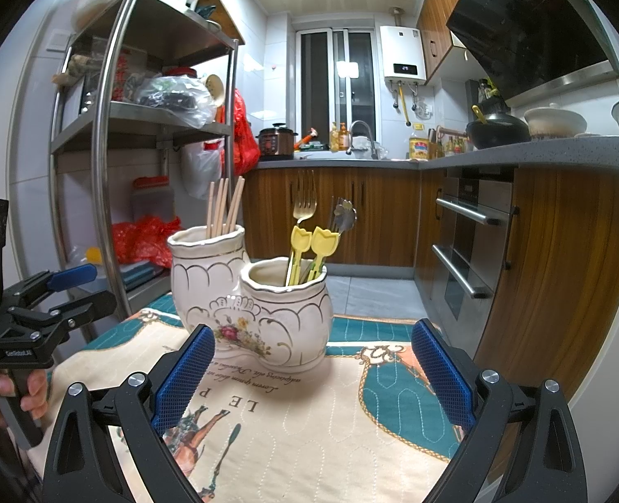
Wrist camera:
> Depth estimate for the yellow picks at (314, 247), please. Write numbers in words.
Twenty-three centimetres.
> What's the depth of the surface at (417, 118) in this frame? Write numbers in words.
One hundred seventy-five centimetres.
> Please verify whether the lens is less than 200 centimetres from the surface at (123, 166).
Yes.
